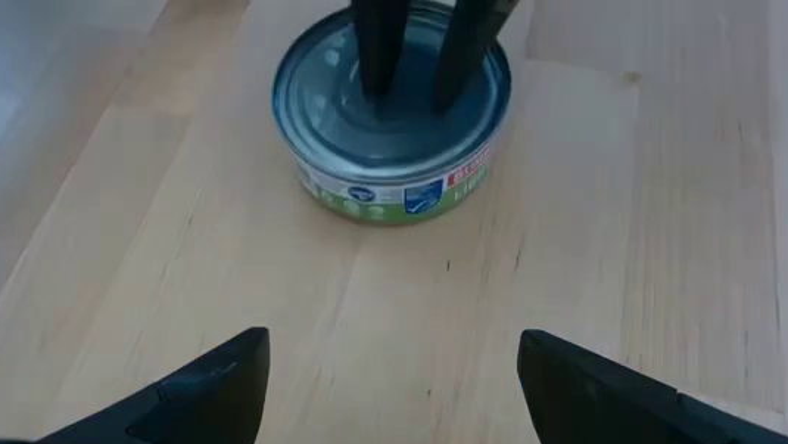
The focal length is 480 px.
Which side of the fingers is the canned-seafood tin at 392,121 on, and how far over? 7mm right.
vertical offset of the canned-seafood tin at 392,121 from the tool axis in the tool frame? 47mm up.
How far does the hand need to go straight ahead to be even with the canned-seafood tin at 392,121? About 72mm.
